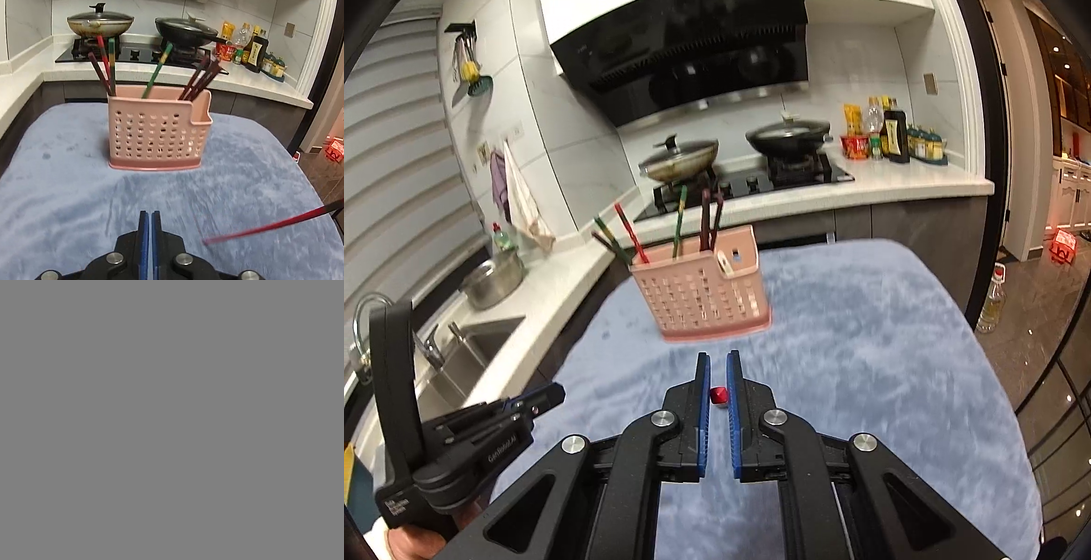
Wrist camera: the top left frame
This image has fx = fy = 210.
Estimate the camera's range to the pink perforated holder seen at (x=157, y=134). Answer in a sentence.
The distance between the lens and the pink perforated holder seen at (x=157, y=134) is 0.363 m.
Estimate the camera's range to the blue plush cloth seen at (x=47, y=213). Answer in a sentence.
The distance between the lens and the blue plush cloth seen at (x=47, y=213) is 0.274 m.
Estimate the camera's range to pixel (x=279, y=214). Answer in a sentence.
The distance between the lens and pixel (x=279, y=214) is 0.358 m.
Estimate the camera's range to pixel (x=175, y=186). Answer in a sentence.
The distance between the lens and pixel (x=175, y=186) is 0.377 m.
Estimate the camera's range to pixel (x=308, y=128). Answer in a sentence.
The distance between the lens and pixel (x=308, y=128) is 1.150 m.
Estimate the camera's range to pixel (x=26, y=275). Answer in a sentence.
The distance between the lens and pixel (x=26, y=275) is 0.184 m.
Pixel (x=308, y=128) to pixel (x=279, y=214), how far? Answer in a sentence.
The Euclidean distance from pixel (x=308, y=128) to pixel (x=279, y=214) measures 1.058 m.
